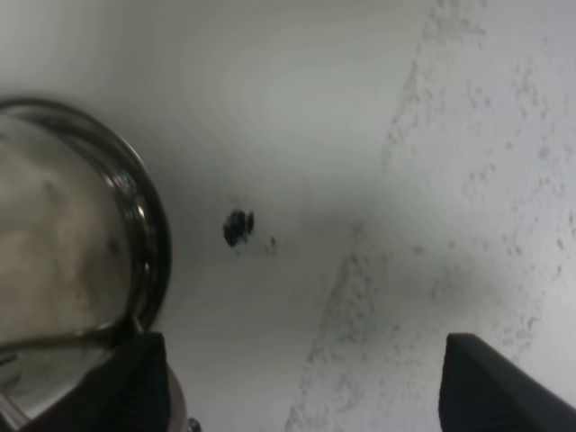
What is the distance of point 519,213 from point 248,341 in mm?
91

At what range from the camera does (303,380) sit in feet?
0.572

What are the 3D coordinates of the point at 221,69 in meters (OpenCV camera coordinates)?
(-0.021, -0.045, 0.166)

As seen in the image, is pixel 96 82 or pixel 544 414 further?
pixel 96 82

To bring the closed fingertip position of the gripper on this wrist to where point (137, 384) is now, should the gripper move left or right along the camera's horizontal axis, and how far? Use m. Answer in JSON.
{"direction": "left", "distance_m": 0.033}

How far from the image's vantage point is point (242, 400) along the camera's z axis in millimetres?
179

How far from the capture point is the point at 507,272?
158 mm

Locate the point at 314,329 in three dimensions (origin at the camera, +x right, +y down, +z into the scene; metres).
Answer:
(0.007, 0.034, 0.171)

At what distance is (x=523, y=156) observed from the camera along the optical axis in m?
0.153

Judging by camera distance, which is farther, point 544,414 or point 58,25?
point 58,25

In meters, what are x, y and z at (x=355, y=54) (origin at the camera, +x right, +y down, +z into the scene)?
(0.018, -0.048, 0.158)

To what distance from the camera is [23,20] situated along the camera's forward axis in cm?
17.7

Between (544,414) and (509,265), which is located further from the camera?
(509,265)

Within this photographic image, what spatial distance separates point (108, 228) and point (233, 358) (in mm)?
57

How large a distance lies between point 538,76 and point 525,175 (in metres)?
0.027

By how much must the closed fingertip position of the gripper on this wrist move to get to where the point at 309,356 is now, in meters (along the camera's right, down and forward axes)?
(0.002, 0.013, 0.049)

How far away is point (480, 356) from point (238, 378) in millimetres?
93

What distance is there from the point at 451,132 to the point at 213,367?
0.104 m

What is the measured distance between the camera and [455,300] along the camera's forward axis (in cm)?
16.2

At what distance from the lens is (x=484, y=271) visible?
0.159 m

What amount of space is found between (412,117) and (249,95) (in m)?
0.049

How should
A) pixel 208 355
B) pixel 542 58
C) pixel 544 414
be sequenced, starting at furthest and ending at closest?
pixel 208 355 → pixel 542 58 → pixel 544 414

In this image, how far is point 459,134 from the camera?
155 mm

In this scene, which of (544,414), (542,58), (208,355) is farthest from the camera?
(208,355)

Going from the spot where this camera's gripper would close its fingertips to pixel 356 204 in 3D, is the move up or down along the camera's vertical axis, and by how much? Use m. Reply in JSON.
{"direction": "up", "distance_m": 0.035}

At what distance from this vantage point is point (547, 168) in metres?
0.152

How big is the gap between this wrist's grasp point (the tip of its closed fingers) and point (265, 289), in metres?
0.051
